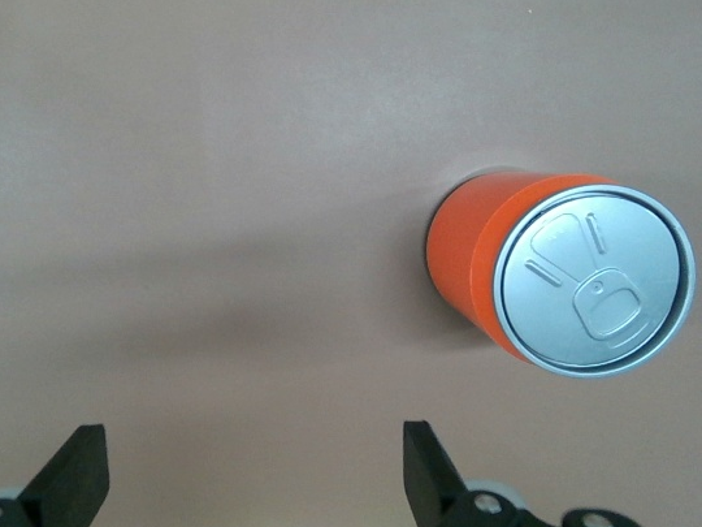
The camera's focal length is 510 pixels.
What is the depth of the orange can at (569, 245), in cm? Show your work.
Real size ≈ 16.6 cm
Opposite edges: (522, 359), (598, 176)
Apparent size = sqrt((598 - 522)^2 + (359 - 176)^2) = 198 px
Depth = focal length * real size / apparent size = 510 * 16.6 / 198 = 42.8 cm
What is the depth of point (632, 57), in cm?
57.3
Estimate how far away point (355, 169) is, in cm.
60.6
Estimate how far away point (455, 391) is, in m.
0.647
